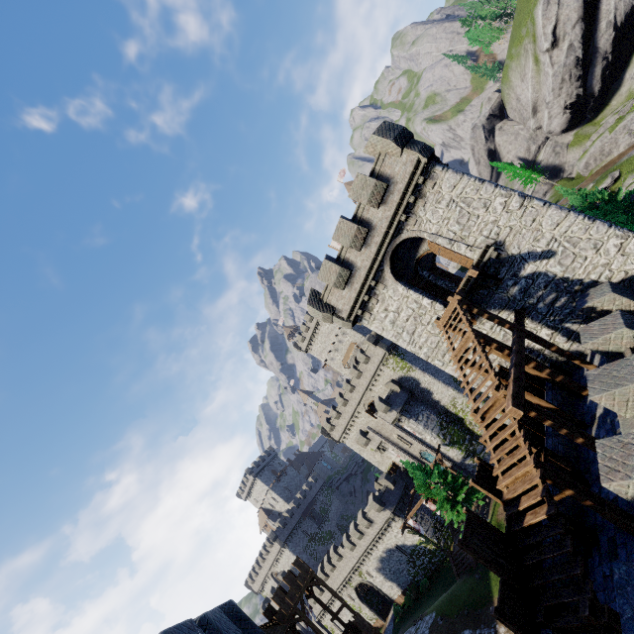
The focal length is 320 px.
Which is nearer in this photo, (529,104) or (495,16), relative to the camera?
(529,104)

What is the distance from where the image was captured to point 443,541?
43.3 meters

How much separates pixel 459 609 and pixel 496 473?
29444 mm

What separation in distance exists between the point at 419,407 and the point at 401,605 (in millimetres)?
30174

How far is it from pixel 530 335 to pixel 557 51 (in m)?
65.6

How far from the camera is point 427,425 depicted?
44.8 meters

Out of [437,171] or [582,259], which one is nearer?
[582,259]

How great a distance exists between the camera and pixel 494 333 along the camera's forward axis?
16.7 m

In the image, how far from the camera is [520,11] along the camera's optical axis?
187 feet

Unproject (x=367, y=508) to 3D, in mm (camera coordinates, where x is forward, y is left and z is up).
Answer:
(51594, -8142, -31198)

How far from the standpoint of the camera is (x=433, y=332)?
18.2 metres

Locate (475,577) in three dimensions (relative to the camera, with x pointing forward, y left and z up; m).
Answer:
(29.66, -14.87, -24.33)

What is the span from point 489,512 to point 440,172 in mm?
37662

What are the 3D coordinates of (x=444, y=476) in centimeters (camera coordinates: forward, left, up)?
(3250, -1305, -1640)

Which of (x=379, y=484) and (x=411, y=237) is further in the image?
(x=379, y=484)

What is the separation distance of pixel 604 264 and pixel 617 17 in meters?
64.4

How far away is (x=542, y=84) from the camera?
56.2 m

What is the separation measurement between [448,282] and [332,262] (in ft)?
35.1

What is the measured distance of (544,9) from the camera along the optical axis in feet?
163

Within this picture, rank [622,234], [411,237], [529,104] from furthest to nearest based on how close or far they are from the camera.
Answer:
[529,104], [411,237], [622,234]

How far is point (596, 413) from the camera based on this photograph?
12.0 meters

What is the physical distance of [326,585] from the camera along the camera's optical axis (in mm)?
34688

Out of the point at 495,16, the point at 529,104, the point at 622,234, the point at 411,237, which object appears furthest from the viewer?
the point at 495,16
